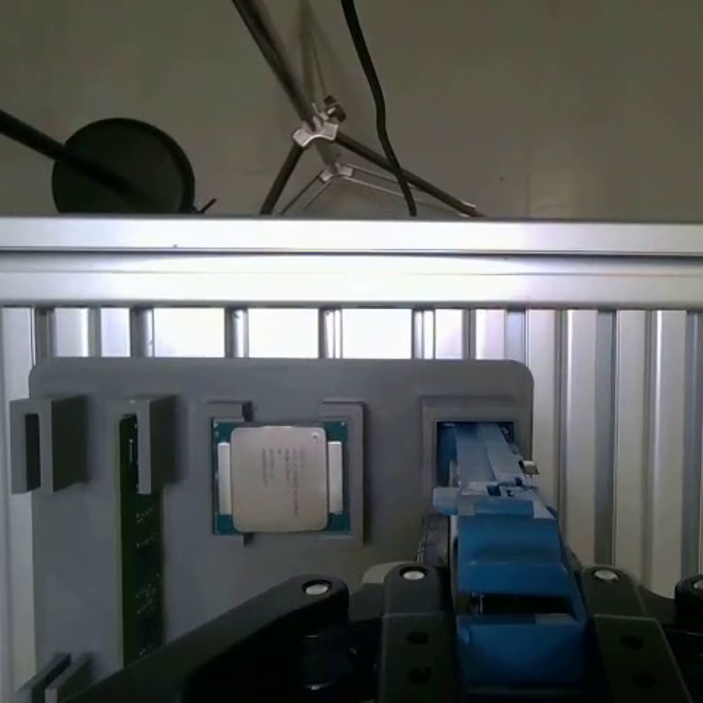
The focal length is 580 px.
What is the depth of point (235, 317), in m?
0.246
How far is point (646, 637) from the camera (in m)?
0.084
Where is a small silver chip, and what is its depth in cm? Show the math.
Location: (280, 462)
Edge pixels: (279, 426), (279, 530)
Size in pixels = 530 - 426 = 104 px
Physical size ≈ 4.1 cm
Distance = focal length · physical size / size in pixels = 580 · 4.1 / 104 = 22.9 cm
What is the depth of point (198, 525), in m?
0.233
